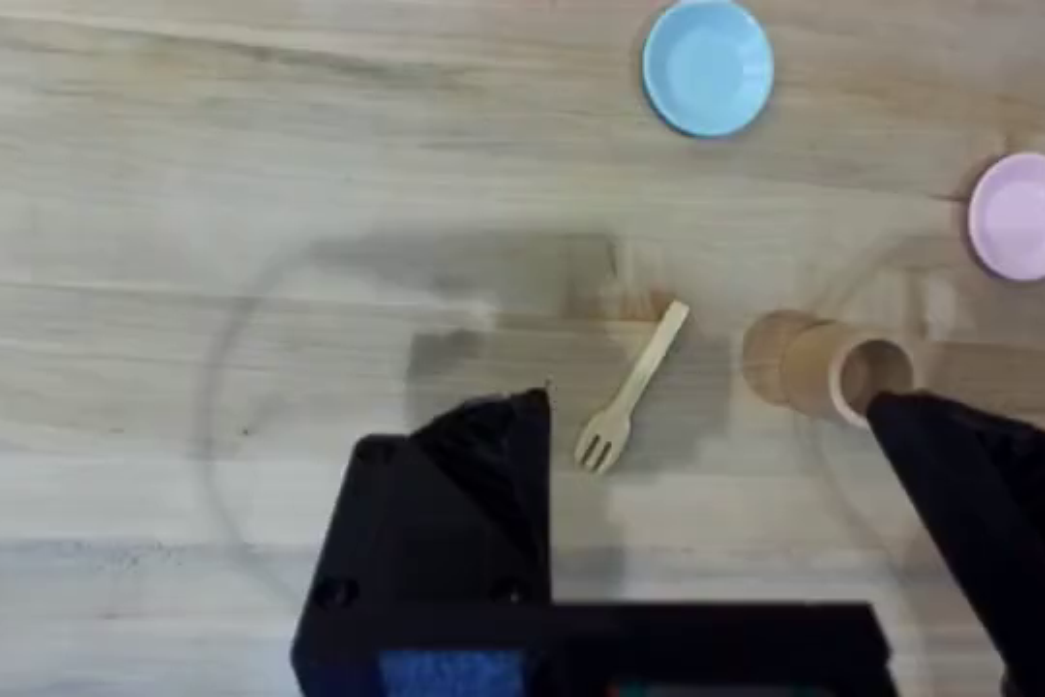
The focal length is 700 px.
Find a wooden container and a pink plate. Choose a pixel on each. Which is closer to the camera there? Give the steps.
Wooden container: at (827, 364), depth ≈ 38.9 cm
Pink plate: at (1022, 215), depth ≈ 45.4 cm
Compare the depths: 38.9 < 45.4
Closer: wooden container
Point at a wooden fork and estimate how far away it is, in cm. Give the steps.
Position in the image: (633, 390)
Edges: (585, 469), (683, 305)
Apparent span = √((683 - 585)² + (469 - 305)²) = 191 px
Physical span ≈ 11.6 cm
Depth = focal length × physical span / apparent span = 700 × 11.6 / 191 = 42.5 cm
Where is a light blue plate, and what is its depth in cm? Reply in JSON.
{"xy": [711, 68], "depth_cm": 42.0}
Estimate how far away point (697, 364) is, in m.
0.434
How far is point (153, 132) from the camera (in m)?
0.383
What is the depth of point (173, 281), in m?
0.389
